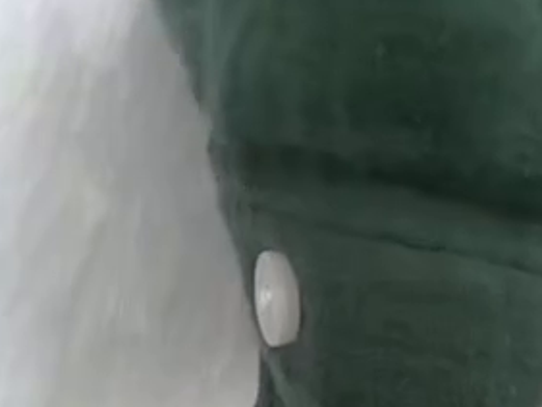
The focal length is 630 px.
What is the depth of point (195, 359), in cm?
22.0
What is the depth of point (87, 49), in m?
0.223
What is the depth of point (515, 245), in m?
0.074
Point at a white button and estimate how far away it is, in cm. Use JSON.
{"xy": [278, 301], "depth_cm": 8.1}
